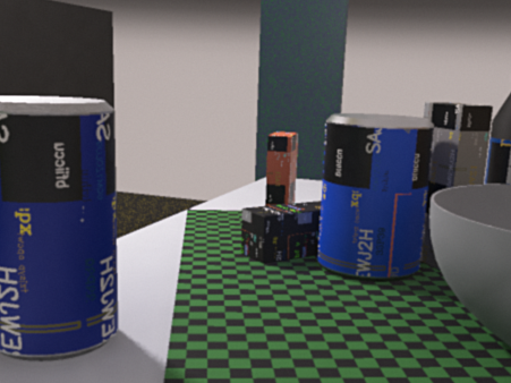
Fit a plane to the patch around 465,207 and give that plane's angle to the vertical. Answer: Around 7°
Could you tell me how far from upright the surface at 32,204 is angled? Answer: Around 0°
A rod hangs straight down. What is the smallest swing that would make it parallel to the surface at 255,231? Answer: Around 0°
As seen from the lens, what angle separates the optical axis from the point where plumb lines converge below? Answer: Around 80°
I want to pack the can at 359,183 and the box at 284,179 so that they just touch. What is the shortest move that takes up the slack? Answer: Around 12.2 cm
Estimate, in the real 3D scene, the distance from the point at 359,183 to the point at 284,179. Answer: Around 19.2 cm
